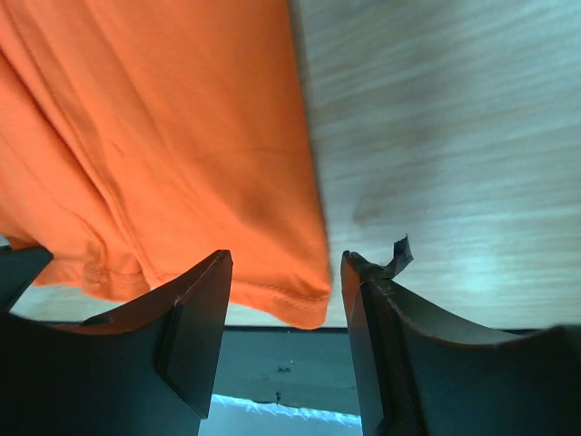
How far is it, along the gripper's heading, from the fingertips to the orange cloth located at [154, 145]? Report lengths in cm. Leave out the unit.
4.1
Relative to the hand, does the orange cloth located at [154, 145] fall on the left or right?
left
